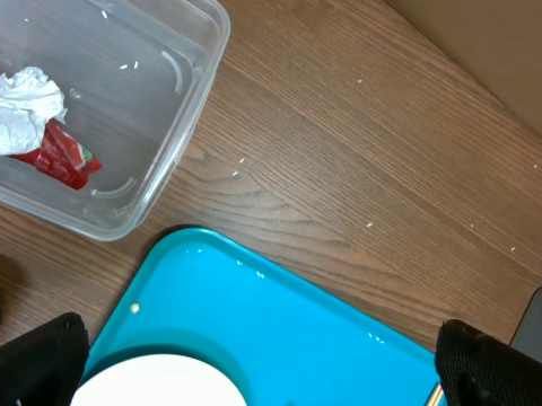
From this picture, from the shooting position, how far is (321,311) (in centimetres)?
39.9

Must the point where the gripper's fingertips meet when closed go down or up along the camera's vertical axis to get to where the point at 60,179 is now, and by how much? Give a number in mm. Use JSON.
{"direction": "up", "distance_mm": 53}

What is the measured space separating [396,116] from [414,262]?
17.1 cm

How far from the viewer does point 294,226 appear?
390 mm

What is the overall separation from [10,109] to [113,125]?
0.08 meters

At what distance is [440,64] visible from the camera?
1.426 feet

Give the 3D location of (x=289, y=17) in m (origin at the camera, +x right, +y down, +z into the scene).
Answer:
(0.019, -0.193, 0.381)

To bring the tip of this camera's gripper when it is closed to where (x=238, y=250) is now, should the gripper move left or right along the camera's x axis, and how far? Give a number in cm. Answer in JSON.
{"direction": "left", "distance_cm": 2.9}

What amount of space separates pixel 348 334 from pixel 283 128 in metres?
0.24

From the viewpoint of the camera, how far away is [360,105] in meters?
0.41

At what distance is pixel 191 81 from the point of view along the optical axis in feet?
1.14

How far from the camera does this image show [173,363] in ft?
1.12

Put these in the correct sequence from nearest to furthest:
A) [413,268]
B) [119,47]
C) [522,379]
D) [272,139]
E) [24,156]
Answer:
[522,379], [24,156], [119,47], [272,139], [413,268]

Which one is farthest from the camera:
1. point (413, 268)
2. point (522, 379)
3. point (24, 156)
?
point (413, 268)

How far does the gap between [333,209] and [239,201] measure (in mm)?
105

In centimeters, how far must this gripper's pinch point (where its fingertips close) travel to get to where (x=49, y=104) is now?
26.8

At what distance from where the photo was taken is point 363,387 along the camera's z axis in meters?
0.42

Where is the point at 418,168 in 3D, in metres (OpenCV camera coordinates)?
(0.172, -0.040, 0.432)

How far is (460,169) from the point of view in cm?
44.9

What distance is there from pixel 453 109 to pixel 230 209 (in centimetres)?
29.4

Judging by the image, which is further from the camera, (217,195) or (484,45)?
(484,45)

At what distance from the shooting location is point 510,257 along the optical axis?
0.48m

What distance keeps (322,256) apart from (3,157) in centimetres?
31.3

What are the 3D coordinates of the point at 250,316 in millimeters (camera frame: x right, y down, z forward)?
(-22, 116, 376)

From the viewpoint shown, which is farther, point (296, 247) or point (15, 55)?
point (296, 247)

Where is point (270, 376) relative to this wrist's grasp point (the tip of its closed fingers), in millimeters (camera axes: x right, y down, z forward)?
(2, 149, 289)

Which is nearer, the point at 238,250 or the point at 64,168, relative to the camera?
the point at 64,168
